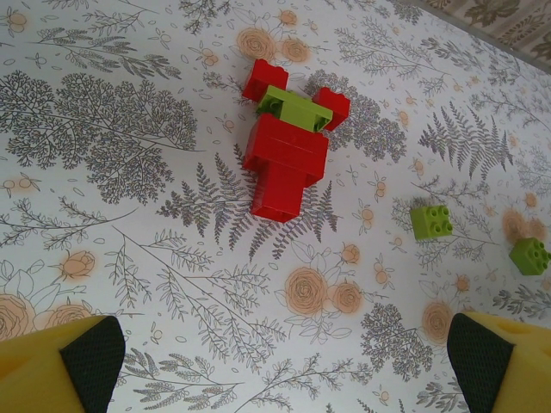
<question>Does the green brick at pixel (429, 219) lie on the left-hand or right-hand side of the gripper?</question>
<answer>right</answer>
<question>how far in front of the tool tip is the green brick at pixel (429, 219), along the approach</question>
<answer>approximately 22.5 cm</answer>
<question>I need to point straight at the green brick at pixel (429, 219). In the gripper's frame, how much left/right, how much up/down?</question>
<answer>right 14.7 cm, down 8.5 cm</answer>
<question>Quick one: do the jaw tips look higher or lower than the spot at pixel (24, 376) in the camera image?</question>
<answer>higher</answer>
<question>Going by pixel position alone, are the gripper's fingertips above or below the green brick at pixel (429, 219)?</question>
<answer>below</answer>
